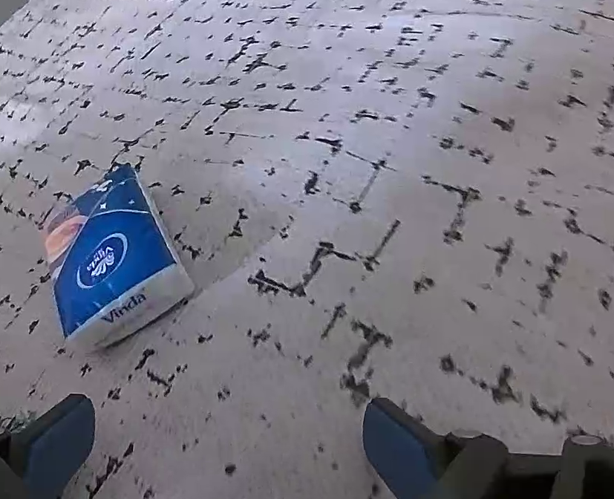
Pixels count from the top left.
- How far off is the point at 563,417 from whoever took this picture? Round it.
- Maybe 0.15 m.
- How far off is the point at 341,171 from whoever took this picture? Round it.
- Maybe 0.23 m.
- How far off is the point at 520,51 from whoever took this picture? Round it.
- Maybe 0.25 m.
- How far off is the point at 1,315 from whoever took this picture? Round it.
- Maybe 0.24 m.
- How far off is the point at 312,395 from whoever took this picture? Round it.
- Maybe 0.17 m.
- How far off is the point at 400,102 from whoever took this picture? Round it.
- Maybe 0.25 m.
